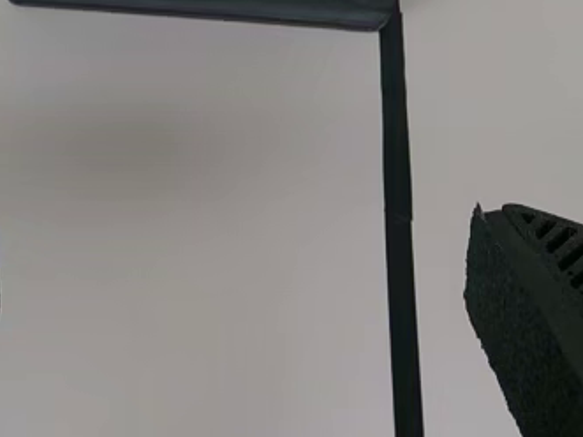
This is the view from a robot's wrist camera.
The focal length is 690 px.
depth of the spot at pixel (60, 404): 16.3 in
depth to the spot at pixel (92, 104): 19.4 in
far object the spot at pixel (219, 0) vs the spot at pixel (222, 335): the spot at pixel (219, 0)
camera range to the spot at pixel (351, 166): 19.3 in
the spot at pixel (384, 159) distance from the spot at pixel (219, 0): 6.8 in
